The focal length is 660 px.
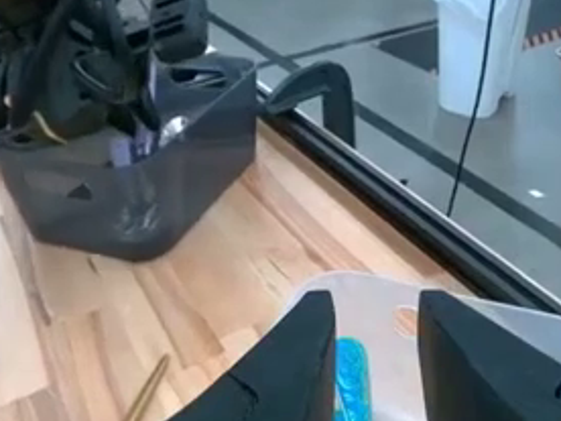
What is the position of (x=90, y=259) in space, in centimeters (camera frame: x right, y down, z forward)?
(-13.6, 3.5, 48.7)

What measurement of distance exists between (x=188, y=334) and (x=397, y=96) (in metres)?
2.231

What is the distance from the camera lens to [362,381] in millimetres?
316

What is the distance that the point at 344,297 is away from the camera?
323mm

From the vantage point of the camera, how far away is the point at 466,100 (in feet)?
7.641

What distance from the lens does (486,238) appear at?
5.786ft

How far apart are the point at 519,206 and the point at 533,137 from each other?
440 millimetres

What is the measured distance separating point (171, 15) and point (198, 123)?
0.074m

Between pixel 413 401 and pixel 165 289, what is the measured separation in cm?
18.7

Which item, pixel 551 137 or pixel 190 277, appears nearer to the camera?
pixel 190 277

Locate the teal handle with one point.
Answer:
[348,411]

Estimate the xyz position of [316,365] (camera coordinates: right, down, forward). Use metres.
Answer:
(0.004, 0.018, 0.078)

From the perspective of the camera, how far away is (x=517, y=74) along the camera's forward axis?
266.3 centimetres

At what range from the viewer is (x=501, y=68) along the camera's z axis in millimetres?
2231

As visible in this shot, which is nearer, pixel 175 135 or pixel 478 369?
pixel 478 369

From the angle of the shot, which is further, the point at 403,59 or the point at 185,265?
the point at 403,59

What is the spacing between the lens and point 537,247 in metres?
1.709

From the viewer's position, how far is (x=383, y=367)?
341 mm
